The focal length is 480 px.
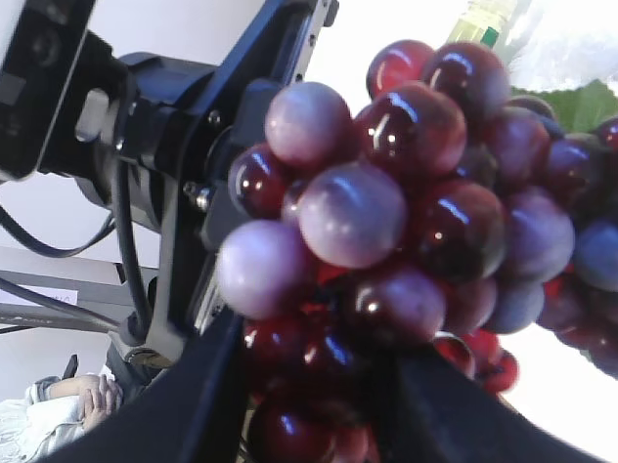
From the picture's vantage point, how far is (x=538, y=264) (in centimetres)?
10.2

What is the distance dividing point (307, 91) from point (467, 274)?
48 millimetres

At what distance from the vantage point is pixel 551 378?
360mm

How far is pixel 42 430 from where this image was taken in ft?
3.718

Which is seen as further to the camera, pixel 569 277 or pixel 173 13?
pixel 173 13

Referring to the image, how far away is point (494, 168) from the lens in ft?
0.332

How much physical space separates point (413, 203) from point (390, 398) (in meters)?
0.038

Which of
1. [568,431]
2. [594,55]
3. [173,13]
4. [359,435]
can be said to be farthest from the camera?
[173,13]

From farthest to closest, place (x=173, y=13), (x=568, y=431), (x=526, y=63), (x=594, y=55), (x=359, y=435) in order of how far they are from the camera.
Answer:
(x=173, y=13) → (x=526, y=63) → (x=594, y=55) → (x=568, y=431) → (x=359, y=435)

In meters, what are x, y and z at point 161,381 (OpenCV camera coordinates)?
(-0.025, 0.026, 0.083)

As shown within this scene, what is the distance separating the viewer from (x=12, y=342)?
1776mm

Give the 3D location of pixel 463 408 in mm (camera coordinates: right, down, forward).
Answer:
(23, 27, 74)

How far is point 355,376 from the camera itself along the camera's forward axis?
0.092 metres

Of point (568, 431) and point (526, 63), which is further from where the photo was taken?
point (526, 63)

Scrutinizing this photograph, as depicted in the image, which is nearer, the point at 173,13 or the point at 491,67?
the point at 491,67

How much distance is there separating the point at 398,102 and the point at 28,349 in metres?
2.021

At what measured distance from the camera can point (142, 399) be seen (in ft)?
0.256

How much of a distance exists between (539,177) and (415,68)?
37 millimetres

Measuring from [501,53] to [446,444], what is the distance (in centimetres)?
46.3

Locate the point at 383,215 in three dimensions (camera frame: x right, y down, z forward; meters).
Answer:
(0.013, -0.003, 0.084)

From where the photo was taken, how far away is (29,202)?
1.080m

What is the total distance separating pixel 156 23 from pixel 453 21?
625mm

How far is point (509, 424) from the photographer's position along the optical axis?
70 mm
